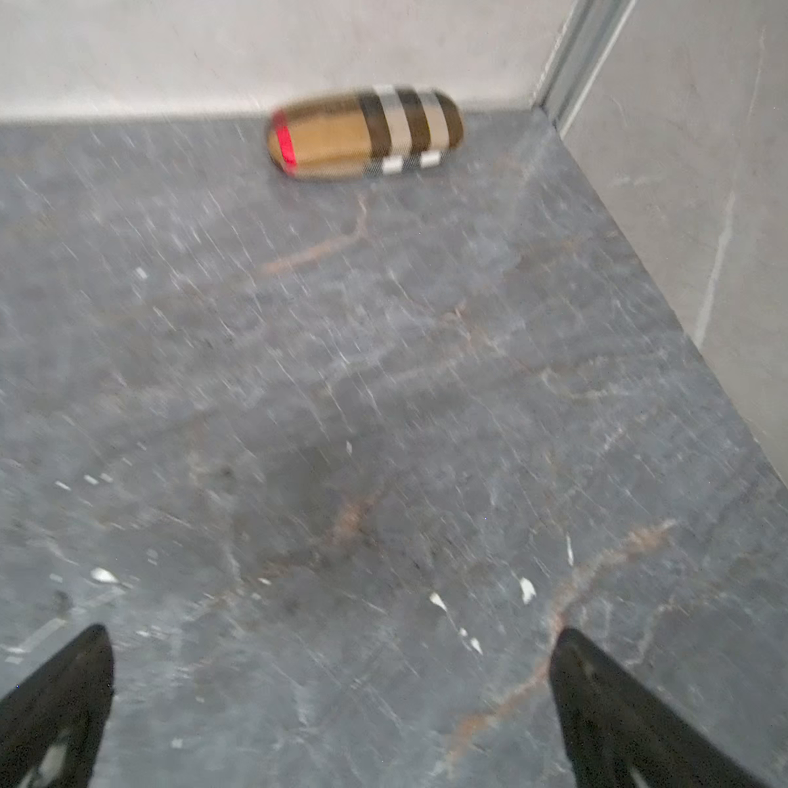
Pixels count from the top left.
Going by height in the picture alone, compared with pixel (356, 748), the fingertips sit higher.
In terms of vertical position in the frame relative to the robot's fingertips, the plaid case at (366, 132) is further up.
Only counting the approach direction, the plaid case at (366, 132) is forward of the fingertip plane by 32 centimeters.
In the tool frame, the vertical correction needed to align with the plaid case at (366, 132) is 10 centimeters up.
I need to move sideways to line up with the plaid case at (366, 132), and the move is 3 centimeters to the right.
